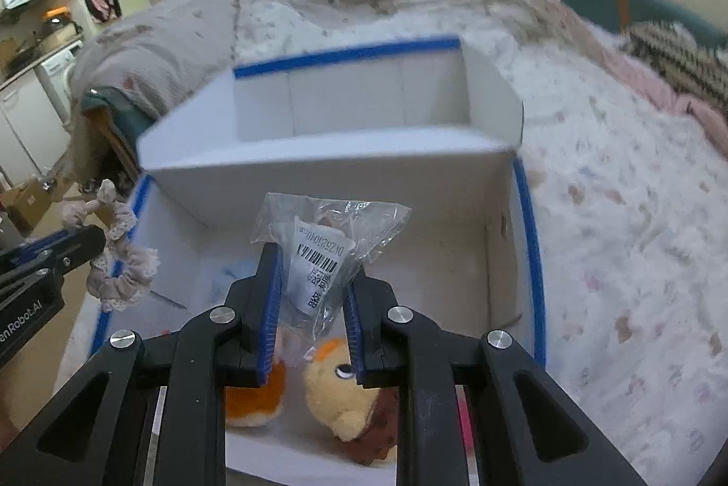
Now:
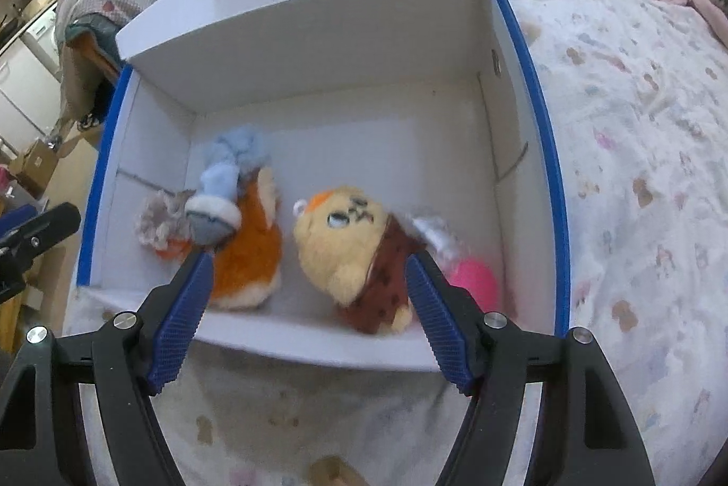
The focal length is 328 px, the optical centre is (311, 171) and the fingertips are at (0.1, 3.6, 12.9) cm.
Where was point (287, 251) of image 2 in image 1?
[292, 387]
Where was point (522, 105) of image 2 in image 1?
[522, 275]
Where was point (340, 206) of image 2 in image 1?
[346, 359]
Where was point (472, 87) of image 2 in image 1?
[477, 239]
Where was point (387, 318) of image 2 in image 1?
[381, 455]
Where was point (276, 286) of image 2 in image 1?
[278, 413]
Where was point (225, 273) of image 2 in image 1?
[235, 402]
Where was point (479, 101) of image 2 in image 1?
[482, 254]
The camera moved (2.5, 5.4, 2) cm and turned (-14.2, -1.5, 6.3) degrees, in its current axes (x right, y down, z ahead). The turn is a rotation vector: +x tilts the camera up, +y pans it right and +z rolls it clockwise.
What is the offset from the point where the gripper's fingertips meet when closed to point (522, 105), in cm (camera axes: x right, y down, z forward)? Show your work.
Same point in image 1: (522, 275)
Lens distortion: too large to triangulate
Depth by eye ≈ 16.0 cm
Right of the camera ≈ 12.4 cm
Down from the camera ≈ -3.9 cm
Offset = (right, down, depth) - fingertips = (12.4, -3.9, 16.0) - (0.1, 3.6, 12.9) = (12.3, -7.5, 3.1) cm
Between the fingers? no
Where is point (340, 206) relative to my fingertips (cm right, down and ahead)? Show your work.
Same point in image 1: (346, 359)
Lens distortion: too large to triangulate
Depth by eye ≈ 22.0 cm
Right of the camera = (x - centre x) × depth / focal length = (340 - 311) × 22.0 / 328 = 1.9 cm
Down from the camera = (y - centre y) × depth / focal length = (206 - 171) × 22.0 / 328 = 2.3 cm
Offset = (right, down, depth) - fingertips = (1.9, 2.3, 22.0) - (0.1, 3.6, 12.9) = (1.8, -1.3, 9.1) cm
Between the fingers? no
